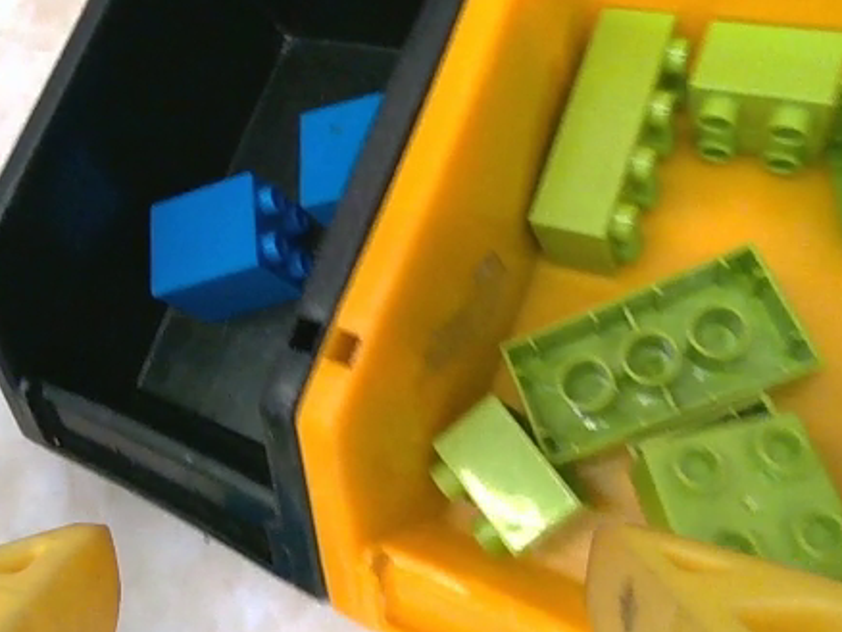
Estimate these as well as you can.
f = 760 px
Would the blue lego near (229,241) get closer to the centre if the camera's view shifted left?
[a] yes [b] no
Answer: [a] yes
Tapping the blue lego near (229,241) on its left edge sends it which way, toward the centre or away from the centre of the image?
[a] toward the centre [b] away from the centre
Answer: [a] toward the centre
